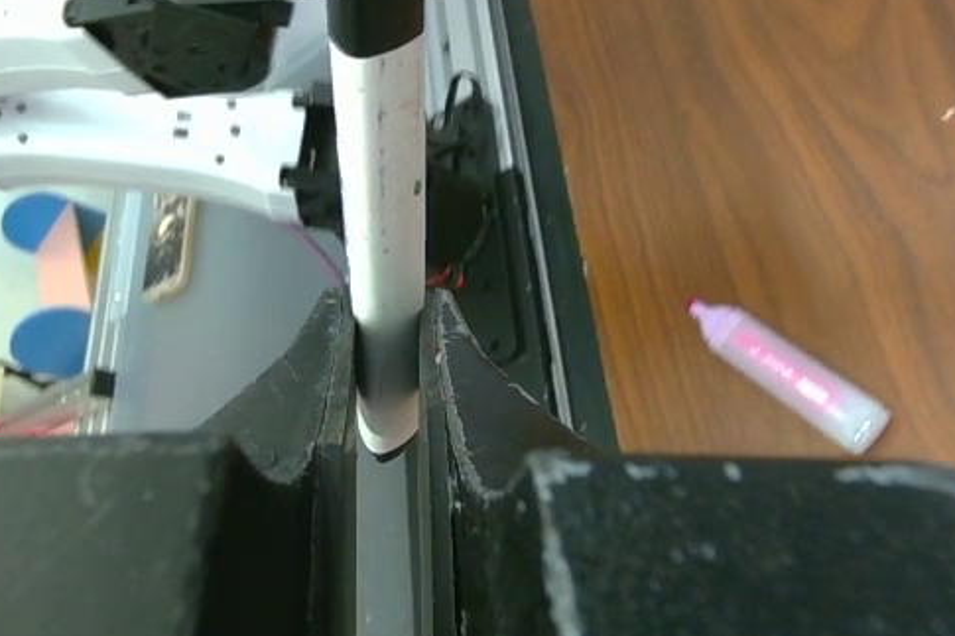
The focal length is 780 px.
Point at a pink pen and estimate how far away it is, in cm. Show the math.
Pixel: (782, 369)
Edge pixels: (693, 302), (876, 436)
Size in pixels = √((876 − 693)² + (436 − 302)²) = 227 px
True size ≈ 9.8 cm
Depth = focal length × true size ÷ size in pixels = 780 × 9.8 ÷ 227 = 33.7 cm
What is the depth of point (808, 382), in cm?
33.7
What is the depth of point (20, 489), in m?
0.033
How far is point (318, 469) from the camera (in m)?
0.064
